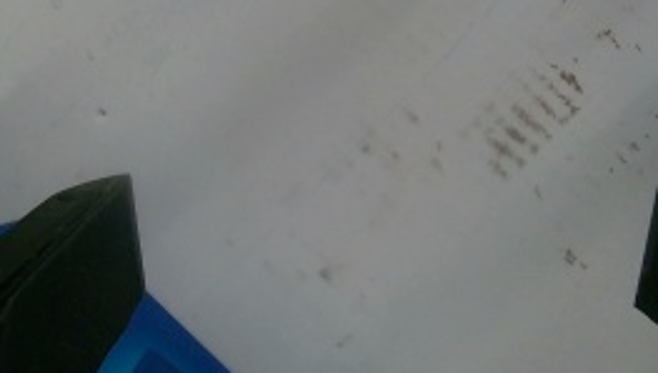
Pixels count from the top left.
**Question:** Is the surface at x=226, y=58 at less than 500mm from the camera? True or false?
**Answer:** True.

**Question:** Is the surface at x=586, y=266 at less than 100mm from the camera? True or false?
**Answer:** False.

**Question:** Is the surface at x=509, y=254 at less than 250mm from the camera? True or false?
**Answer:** False.

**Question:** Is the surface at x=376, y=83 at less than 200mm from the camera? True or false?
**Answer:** False.

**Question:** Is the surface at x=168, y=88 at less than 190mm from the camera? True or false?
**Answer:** False.

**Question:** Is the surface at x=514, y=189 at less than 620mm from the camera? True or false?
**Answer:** True.

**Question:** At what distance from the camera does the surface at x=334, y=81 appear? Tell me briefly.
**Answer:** The camera is 305mm from the surface at x=334, y=81.

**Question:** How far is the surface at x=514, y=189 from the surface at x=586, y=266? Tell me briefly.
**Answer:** Around 65mm.

